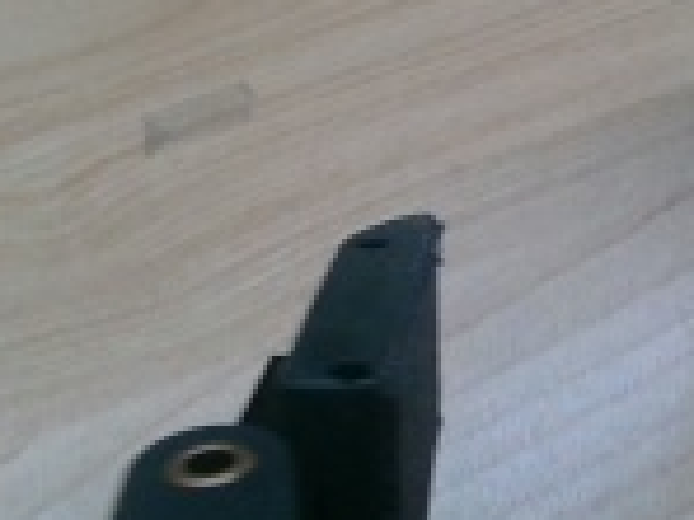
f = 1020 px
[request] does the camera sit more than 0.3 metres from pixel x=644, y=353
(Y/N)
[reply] N.
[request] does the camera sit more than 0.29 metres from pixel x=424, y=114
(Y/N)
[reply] N.
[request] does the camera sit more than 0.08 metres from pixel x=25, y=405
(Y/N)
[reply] Y.
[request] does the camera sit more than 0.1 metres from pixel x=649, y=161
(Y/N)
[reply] Y.
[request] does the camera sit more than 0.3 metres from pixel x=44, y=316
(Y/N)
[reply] N.
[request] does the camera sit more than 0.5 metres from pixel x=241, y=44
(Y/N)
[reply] N.
